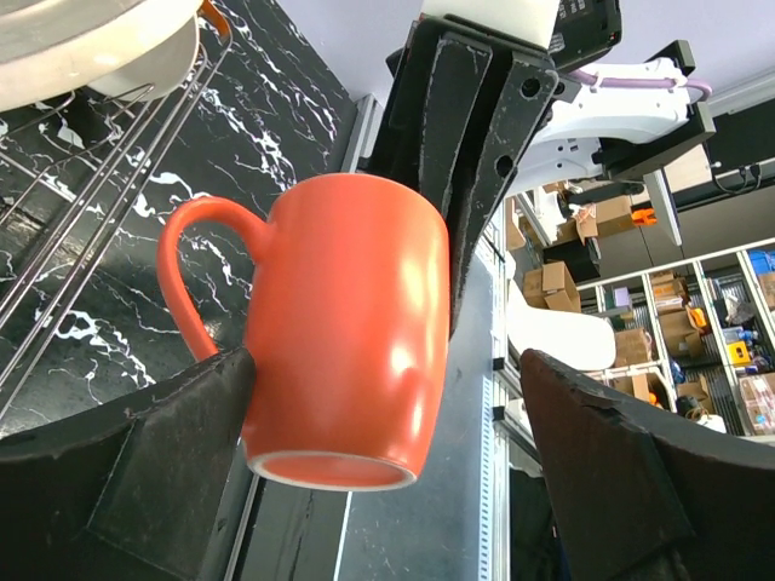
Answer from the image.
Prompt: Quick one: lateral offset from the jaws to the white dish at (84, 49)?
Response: left: 139 millimeters

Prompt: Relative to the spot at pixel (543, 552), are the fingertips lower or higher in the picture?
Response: higher

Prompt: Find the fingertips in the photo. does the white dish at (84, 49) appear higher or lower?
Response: higher

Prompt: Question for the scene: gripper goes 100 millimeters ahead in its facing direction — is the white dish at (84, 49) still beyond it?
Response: yes

